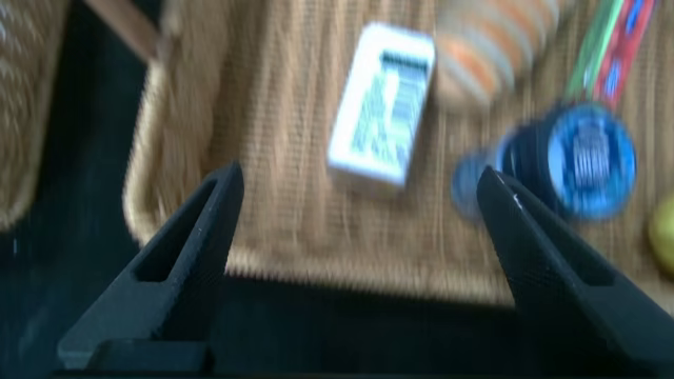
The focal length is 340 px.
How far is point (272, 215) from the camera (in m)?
0.21
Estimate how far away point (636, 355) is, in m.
0.06
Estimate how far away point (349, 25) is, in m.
0.23
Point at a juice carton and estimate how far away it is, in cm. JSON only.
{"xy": [381, 105], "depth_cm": 17.6}
